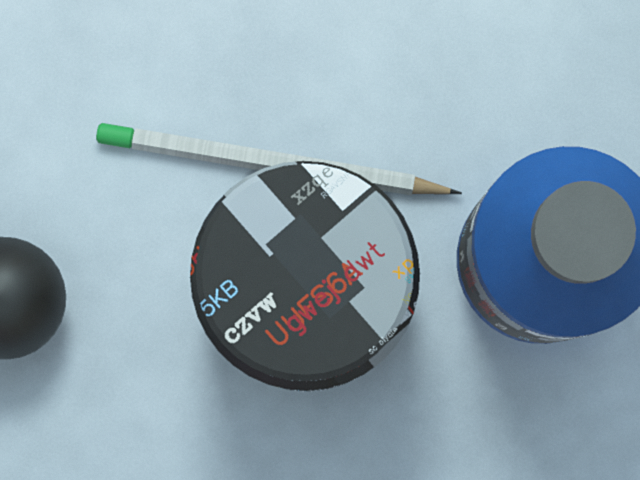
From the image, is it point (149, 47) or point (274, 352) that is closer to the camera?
point (274, 352)

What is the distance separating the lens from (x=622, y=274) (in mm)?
661

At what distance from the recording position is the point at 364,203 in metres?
0.67

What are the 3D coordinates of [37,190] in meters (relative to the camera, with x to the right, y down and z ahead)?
(-0.101, -0.018, 0.773)

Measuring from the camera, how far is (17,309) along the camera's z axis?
72.9 cm

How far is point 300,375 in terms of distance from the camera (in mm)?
669

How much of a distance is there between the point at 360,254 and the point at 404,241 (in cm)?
1.4

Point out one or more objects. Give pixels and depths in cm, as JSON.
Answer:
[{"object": "jar", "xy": [305, 275], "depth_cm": 67.1}]

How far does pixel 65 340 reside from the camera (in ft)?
2.52

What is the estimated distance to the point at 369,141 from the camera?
77.4cm

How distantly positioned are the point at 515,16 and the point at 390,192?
78mm

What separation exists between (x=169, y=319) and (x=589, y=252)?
0.19m

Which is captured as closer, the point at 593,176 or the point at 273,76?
the point at 593,176

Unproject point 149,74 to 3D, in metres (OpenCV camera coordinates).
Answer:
(-0.062, -0.060, 0.776)

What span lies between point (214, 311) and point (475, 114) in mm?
153

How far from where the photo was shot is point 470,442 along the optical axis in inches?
30.16

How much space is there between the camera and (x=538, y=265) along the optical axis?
0.66 metres
